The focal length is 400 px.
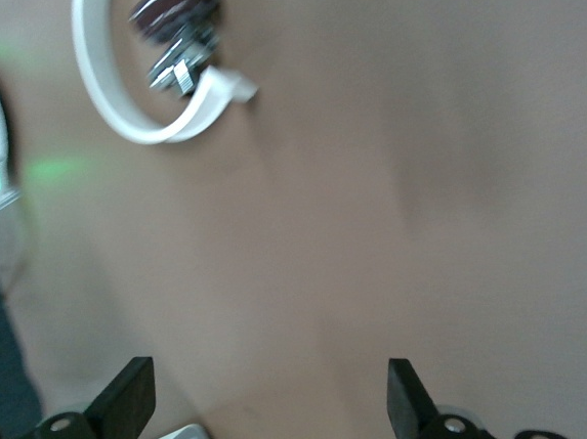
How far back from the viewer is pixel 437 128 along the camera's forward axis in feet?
0.69

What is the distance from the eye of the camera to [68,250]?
0.47 meters

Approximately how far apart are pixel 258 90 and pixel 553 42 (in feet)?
0.55

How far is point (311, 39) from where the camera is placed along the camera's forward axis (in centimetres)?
23.8

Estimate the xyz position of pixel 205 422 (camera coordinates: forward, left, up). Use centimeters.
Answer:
(39.5, 8.9, -20.5)

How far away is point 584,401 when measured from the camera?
0.20 m

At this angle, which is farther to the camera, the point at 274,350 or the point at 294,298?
the point at 274,350

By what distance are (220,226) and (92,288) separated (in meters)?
0.24

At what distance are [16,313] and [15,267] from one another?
8.9cm

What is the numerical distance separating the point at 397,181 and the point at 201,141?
15.8cm

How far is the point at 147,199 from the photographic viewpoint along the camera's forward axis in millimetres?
363

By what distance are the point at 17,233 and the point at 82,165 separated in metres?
0.22

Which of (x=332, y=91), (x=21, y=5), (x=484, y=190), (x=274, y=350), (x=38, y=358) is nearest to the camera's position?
(x=484, y=190)

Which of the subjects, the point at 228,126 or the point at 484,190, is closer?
the point at 484,190

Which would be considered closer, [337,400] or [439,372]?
[439,372]

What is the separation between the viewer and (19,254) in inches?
21.77

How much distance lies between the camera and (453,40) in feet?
0.65

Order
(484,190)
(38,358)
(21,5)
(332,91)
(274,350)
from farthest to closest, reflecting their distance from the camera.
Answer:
(38,358) → (21,5) → (274,350) → (332,91) → (484,190)

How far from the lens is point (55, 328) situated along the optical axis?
54.3 cm

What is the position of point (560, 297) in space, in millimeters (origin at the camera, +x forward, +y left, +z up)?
(194, -133, -39)

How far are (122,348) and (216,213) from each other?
0.25 metres

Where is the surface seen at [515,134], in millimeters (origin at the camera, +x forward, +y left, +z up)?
(191, -107, 41)

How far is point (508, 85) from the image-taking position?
188 mm
